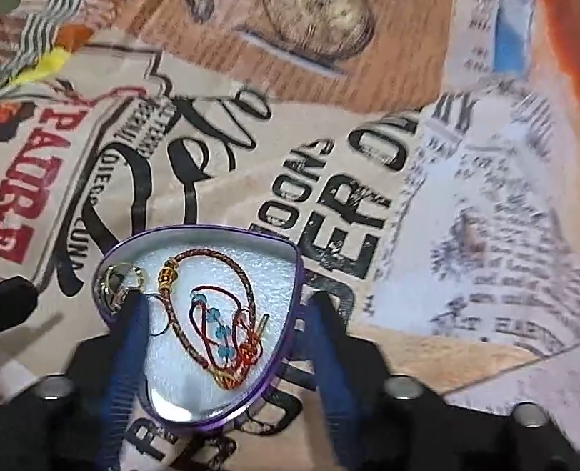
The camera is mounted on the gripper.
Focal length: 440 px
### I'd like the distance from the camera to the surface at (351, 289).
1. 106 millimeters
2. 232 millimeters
2

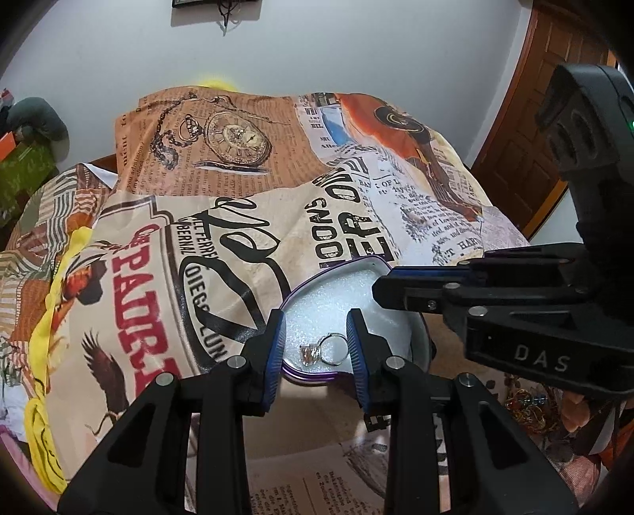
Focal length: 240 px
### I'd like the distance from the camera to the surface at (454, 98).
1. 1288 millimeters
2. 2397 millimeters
1

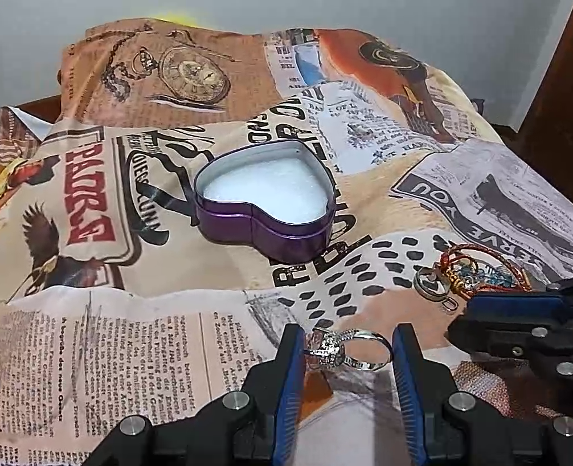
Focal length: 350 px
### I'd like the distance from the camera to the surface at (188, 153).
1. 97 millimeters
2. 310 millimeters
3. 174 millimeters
2

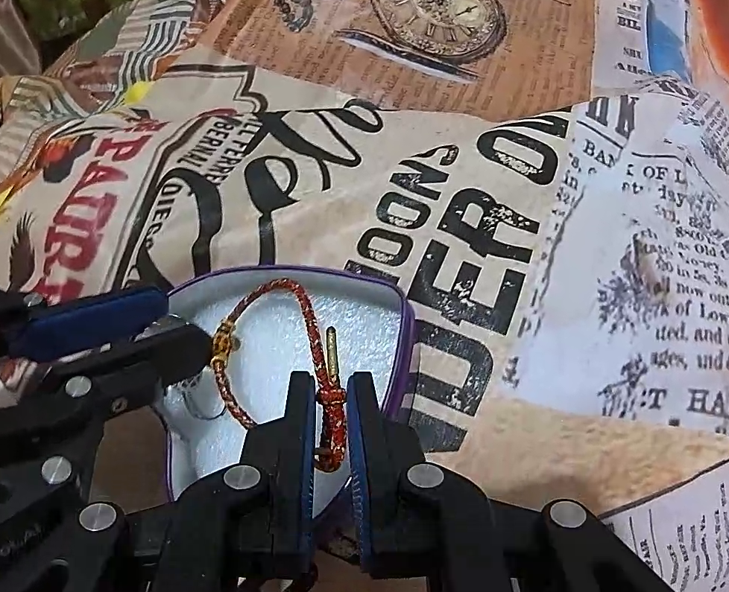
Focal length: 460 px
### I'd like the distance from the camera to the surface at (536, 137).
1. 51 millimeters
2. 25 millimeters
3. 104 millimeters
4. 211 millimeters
4

